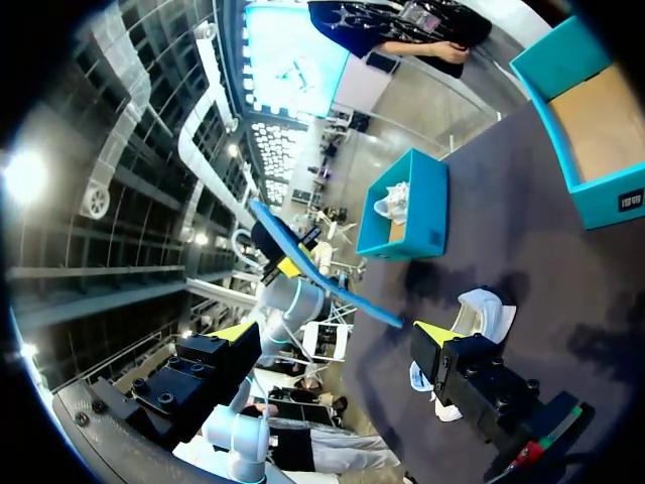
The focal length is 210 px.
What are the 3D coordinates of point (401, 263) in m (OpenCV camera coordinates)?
(0.240, 0.058, 0.762)

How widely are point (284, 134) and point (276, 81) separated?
242.78 inches

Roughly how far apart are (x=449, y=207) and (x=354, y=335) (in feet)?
2.542

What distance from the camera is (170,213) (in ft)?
13.836

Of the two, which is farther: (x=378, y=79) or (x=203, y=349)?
(x=378, y=79)

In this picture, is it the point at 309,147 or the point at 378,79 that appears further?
the point at 309,147

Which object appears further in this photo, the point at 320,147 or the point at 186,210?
the point at 320,147

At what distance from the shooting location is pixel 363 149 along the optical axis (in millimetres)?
4968

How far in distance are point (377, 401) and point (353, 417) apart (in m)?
2.215

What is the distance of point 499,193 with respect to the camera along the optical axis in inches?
14.68

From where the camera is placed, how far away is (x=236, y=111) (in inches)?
208.25

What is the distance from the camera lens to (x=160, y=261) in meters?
4.118

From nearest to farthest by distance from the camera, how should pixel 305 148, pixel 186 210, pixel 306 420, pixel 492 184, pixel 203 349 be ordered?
pixel 203 349 → pixel 492 184 → pixel 306 420 → pixel 186 210 → pixel 305 148

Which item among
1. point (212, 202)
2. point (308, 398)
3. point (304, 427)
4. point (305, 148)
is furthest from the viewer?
point (305, 148)

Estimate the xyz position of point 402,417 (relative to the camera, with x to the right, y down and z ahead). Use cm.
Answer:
(19.6, 50.6, 46.0)

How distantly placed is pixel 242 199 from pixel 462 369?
25.955 feet

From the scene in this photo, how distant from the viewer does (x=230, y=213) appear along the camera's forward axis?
6.767 meters

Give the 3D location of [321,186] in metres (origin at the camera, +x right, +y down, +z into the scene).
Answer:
(-0.500, -2.099, 6.979)

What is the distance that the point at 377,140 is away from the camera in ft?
13.321

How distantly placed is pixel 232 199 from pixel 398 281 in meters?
7.059

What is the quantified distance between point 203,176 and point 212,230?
2.001 meters

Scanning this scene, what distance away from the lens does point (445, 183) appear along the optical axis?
578mm

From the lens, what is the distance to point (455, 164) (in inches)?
21.73
